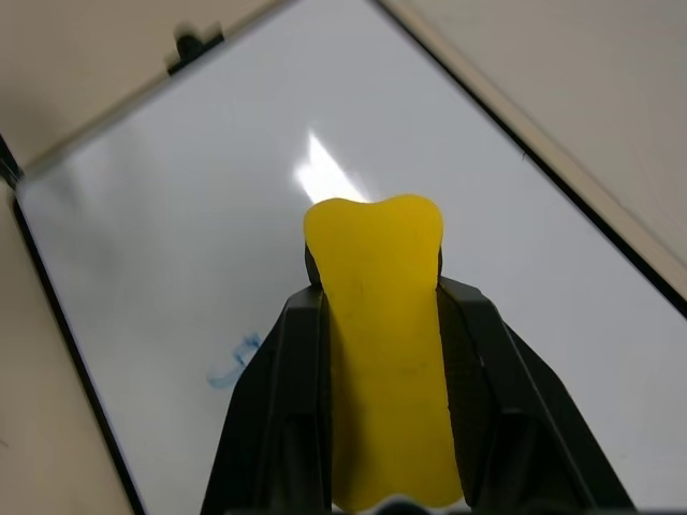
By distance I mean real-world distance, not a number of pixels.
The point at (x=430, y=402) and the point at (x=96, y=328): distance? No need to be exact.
16 cm
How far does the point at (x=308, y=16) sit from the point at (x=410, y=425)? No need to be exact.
19 cm
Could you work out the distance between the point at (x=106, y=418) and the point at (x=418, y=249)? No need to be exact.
15 cm
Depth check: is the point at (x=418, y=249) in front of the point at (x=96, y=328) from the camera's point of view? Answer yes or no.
Yes
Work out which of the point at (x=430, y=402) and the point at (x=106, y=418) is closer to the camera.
The point at (x=430, y=402)
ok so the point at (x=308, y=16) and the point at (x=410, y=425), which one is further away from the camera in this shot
The point at (x=308, y=16)
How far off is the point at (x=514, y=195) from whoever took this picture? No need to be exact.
17 cm
